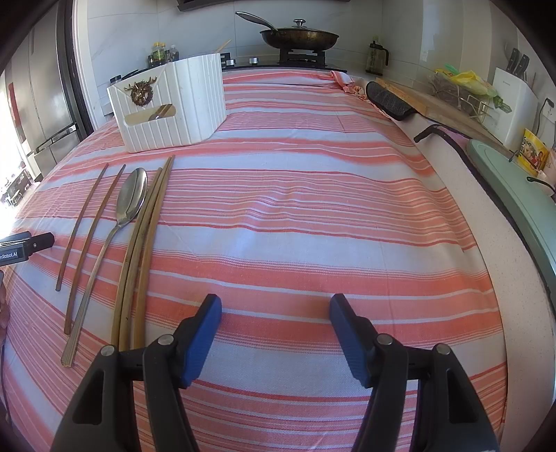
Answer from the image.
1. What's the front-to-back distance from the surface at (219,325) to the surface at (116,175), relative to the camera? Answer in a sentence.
Taking the surface at (219,325) as the reference, the surface at (116,175) is farther away by 104 mm.
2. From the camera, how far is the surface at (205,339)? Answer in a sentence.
The surface at (205,339) lies at roughly 86 mm from the camera.
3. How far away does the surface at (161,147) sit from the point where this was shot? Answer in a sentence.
Measured from the camera, the surface at (161,147) is 261 mm away.
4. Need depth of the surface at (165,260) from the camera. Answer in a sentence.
The camera is separated from the surface at (165,260) by 142 mm.
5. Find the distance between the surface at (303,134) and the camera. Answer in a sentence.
The range from the camera to the surface at (303,134) is 259 mm.
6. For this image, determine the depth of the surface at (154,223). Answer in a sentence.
The estimated depth of the surface at (154,223) from the camera is 163 mm.
